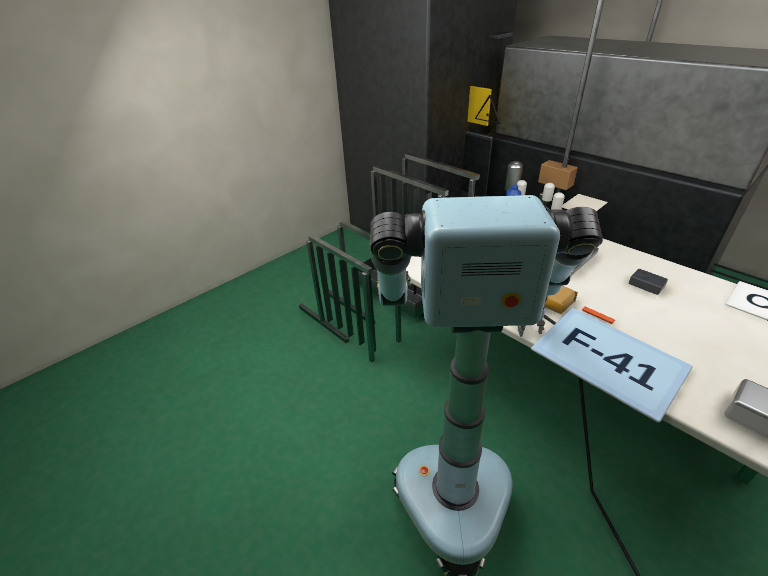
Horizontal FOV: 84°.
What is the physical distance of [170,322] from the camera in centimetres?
316.9

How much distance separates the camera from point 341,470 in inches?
85.76

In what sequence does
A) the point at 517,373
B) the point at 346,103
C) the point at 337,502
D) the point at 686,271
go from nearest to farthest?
the point at 337,502 → the point at 686,271 → the point at 517,373 → the point at 346,103

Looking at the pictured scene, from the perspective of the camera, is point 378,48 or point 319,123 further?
point 319,123

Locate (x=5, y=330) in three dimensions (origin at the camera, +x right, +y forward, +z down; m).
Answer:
(-2.305, 2.599, 0.259)

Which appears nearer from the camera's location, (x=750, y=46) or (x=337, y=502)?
(x=337, y=502)

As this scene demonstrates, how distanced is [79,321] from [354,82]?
2.64 m

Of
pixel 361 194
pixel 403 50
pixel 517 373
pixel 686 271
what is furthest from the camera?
pixel 361 194

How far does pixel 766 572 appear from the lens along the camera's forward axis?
1.75 metres

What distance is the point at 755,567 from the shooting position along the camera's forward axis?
1764 mm

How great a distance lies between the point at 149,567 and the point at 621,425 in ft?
7.89

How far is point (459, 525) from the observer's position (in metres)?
1.70

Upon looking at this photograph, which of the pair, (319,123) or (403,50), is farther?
(319,123)

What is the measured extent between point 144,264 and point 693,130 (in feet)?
11.81

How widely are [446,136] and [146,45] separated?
2027 millimetres

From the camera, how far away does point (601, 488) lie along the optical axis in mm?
2052

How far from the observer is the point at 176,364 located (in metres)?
2.82

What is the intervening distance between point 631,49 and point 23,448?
4288 millimetres

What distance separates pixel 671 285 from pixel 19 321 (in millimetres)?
3704

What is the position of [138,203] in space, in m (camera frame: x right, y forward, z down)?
(-1.629, 2.831, -0.561)

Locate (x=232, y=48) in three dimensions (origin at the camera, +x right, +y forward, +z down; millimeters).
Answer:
(-1010, 2846, -1597)

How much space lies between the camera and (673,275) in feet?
7.08

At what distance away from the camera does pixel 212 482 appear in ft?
7.07
